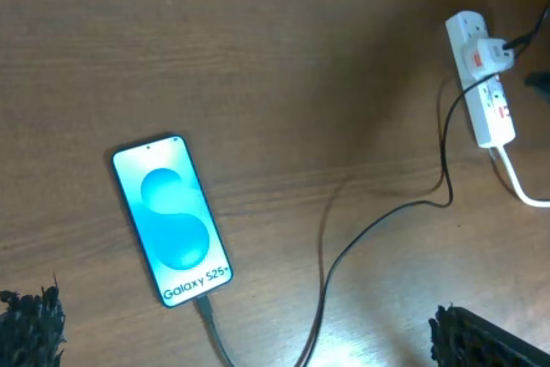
Q: With respect to the phone, is the white adapter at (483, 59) on the right or the left as seen in the photo?
A: right
Q: Is the phone too wide to fit in a gripper that opens to 50 millimeters?
A: yes
Q: On screen, must the phone move down or up to reach the white adapter?
A: up
